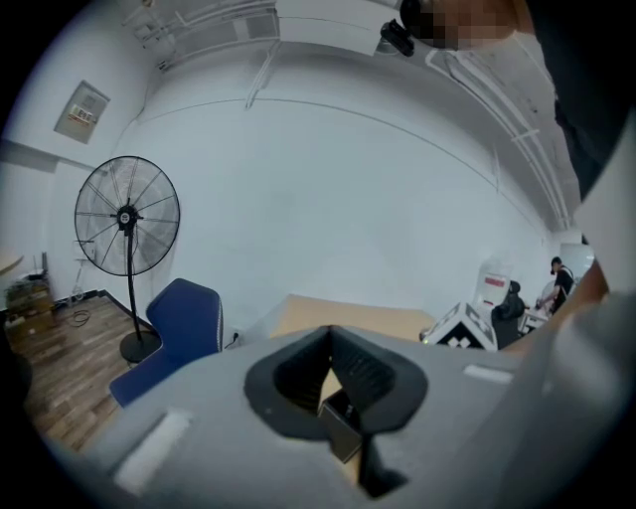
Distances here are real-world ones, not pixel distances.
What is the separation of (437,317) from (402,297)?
1.470ft

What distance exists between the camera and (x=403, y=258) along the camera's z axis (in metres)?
0.952

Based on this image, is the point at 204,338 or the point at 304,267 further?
the point at 304,267

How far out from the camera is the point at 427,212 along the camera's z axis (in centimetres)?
94.8

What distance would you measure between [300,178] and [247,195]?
34.3cm

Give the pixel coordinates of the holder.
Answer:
(342, 425)

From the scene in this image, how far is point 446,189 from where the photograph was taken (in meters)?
0.955

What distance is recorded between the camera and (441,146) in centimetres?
93.2

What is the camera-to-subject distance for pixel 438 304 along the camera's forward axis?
39.89 inches

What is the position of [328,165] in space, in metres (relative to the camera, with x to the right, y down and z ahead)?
(0.027, -0.555, 0.867)

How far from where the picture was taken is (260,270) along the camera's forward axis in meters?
0.877

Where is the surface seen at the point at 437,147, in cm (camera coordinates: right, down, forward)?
(96.2, -89.7, 92.9)

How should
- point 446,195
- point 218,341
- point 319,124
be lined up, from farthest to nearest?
point 446,195
point 319,124
point 218,341

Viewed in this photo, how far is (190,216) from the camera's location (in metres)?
0.807

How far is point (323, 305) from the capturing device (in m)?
0.832

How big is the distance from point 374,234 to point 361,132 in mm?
730

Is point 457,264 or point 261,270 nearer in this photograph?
point 261,270

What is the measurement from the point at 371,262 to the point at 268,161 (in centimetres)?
92.1
